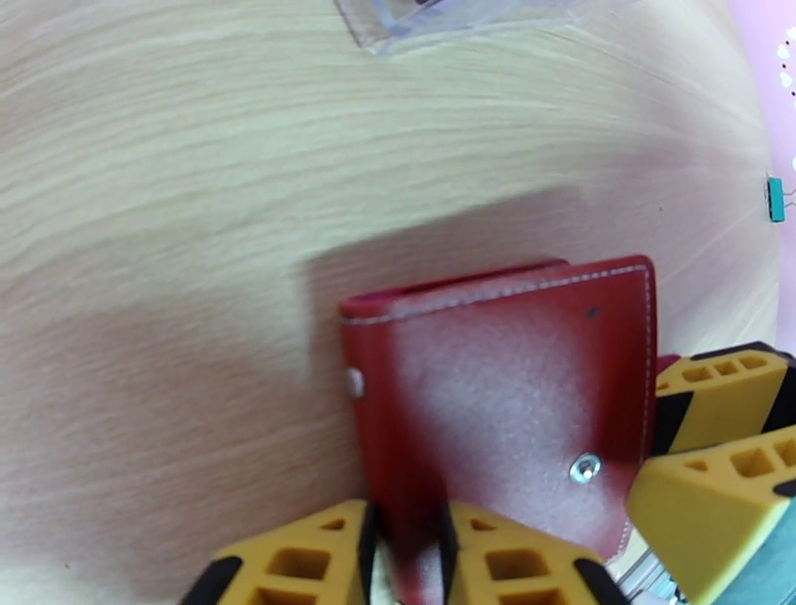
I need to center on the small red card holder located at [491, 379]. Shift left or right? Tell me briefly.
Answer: My answer: right.
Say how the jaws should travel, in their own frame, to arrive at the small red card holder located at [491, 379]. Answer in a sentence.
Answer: It's 1.6 cm to the right, 3.3 cm up and 1.1 cm forward.
